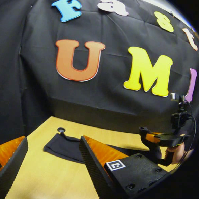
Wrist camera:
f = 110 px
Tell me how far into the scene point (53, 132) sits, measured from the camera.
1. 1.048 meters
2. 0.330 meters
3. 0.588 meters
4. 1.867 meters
3.
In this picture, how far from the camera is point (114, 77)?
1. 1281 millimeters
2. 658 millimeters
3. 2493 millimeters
2.
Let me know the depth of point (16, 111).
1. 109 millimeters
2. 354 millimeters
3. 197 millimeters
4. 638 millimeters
4.
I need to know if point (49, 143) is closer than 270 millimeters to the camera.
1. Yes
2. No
2.
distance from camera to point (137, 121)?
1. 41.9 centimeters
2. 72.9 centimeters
2.
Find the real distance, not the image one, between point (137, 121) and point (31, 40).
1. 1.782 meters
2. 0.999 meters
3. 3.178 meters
2.
